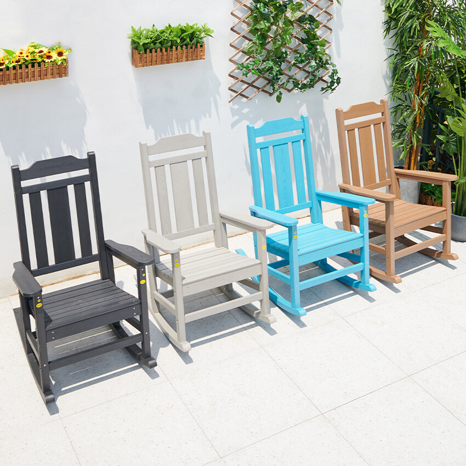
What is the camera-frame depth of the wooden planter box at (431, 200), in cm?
462.9
